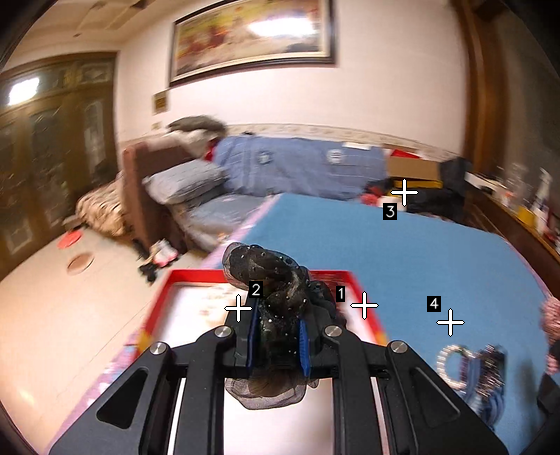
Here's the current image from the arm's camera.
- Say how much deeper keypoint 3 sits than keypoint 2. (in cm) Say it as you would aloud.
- One hundred three centimetres
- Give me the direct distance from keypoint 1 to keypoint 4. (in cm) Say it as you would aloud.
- Seventeen centimetres
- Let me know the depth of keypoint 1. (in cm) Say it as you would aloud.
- Twenty-five centimetres
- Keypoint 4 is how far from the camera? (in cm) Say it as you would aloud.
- Twenty-three centimetres
